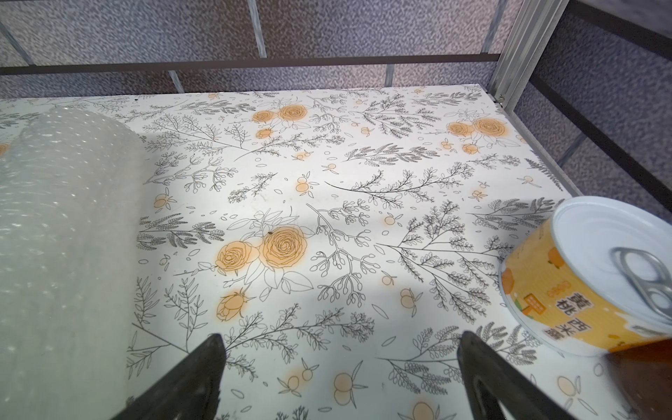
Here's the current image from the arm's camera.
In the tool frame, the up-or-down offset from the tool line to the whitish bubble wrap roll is 4.2 centimeters up.
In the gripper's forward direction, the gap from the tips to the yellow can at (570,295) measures 3.5 centimeters.
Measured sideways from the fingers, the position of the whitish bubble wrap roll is 19.4 centimeters to the left.
